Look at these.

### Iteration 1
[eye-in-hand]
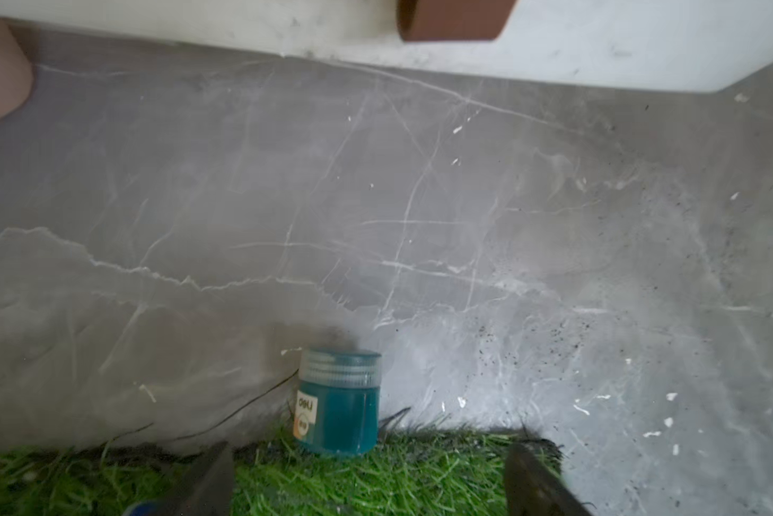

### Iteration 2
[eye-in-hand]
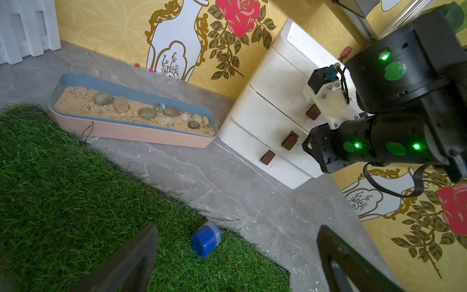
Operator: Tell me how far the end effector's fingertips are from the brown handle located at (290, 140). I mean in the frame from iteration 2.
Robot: 12.0 inches.
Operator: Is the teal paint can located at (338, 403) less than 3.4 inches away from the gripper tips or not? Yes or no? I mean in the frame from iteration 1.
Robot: yes
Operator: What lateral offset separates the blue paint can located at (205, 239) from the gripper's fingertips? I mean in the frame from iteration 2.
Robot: About 1.6 inches to the left.
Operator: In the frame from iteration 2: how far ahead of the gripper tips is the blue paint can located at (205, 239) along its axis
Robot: Roughly 3.2 inches ahead of the tips.
